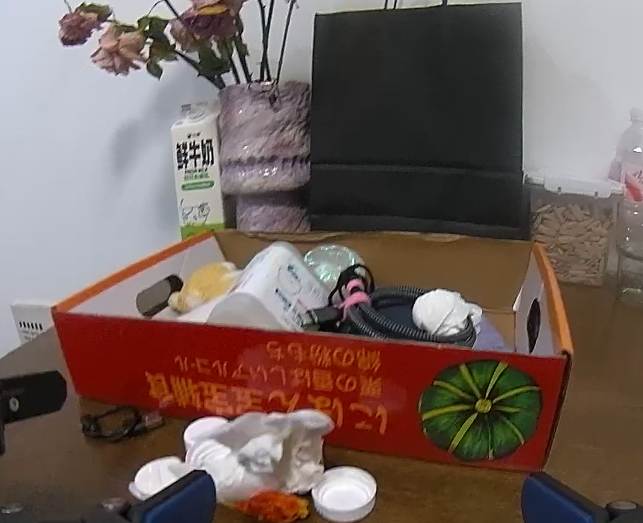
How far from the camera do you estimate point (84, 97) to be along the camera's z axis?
2.801 ft

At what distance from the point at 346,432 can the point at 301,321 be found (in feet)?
0.30

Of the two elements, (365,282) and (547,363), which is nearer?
(547,363)

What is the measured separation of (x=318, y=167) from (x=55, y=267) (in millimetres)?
778

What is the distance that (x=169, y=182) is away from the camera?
32.28 inches

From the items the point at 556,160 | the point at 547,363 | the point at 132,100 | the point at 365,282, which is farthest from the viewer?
the point at 132,100

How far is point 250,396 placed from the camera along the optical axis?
0.25 metres

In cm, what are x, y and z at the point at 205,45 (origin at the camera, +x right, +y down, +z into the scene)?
(-16.7, -31.5, 60.9)

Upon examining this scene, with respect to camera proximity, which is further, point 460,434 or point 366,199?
point 366,199

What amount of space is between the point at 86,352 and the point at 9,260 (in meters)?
1.07

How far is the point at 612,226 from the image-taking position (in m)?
0.47

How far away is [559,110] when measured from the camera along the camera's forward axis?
549 millimetres

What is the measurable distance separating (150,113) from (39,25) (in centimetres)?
47.0

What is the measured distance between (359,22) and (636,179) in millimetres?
384

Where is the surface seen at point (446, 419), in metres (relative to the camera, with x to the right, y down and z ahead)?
(0.061, 0.076, 0.215)

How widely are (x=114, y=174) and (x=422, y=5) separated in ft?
2.08

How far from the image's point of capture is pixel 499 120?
1.567 ft

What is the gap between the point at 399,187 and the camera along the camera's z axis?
1.807 ft

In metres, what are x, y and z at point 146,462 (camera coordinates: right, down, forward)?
(-0.105, 0.111, 0.241)

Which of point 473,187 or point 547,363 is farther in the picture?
point 473,187

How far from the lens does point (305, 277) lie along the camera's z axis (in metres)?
0.33

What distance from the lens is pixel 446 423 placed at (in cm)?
21.6

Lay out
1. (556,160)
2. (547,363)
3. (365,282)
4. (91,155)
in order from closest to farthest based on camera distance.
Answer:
(547,363)
(365,282)
(556,160)
(91,155)
